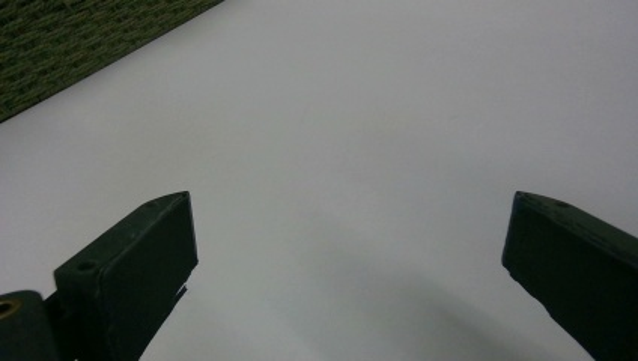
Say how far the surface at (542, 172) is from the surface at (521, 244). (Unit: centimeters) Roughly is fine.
Approximately 10 centimeters.
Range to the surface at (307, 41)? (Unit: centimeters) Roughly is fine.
It's 32 centimeters away.
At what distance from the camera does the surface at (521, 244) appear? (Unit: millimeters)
I'd say 87 millimeters.
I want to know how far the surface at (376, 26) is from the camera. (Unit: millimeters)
308 millimeters.
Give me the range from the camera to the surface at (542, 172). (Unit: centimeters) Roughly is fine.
About 16 centimeters from the camera.
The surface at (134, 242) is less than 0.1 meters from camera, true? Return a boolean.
true
